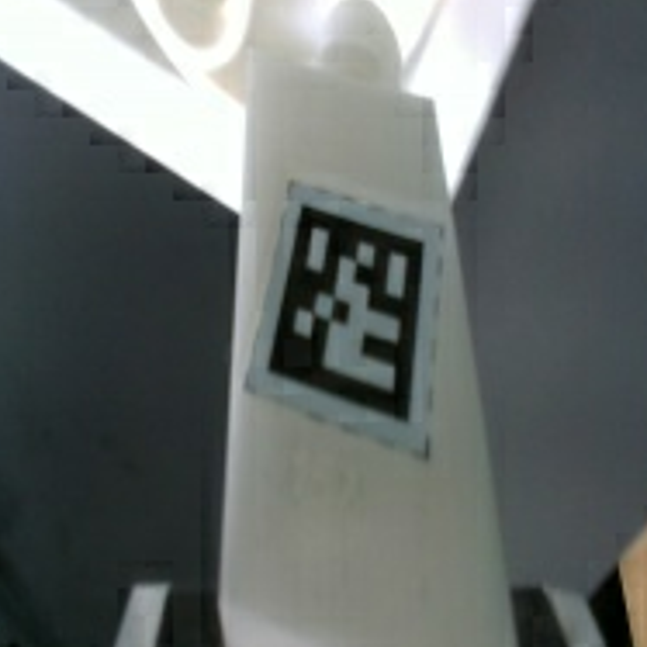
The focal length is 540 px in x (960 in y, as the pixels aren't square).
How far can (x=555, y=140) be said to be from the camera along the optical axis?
0.201 meters

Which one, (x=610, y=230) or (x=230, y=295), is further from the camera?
(x=230, y=295)

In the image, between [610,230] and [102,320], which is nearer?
[610,230]

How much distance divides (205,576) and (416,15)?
0.244m

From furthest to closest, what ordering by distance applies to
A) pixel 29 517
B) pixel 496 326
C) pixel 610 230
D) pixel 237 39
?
pixel 29 517
pixel 496 326
pixel 610 230
pixel 237 39

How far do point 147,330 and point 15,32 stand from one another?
4.13 inches

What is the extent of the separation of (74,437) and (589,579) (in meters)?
0.288

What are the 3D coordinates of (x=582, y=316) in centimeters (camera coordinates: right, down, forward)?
(10.9, -0.2, 23.3)

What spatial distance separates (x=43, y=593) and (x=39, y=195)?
8.09 inches

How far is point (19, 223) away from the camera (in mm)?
237

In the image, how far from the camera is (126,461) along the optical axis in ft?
0.986

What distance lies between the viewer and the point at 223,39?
0.166 metres

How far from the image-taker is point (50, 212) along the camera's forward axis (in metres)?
0.233

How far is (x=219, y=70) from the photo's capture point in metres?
0.174

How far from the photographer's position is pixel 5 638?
1.317 ft

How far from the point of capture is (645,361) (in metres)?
0.239

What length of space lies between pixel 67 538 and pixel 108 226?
0.519ft

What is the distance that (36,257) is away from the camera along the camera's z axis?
0.245 metres

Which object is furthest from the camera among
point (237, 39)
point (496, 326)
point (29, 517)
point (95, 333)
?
point (29, 517)

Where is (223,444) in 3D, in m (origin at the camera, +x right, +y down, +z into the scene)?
(-0.053, 0.036, 0.288)

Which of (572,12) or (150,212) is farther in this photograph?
(150,212)

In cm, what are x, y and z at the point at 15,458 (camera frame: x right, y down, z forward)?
(-17.5, 4.3, 30.9)
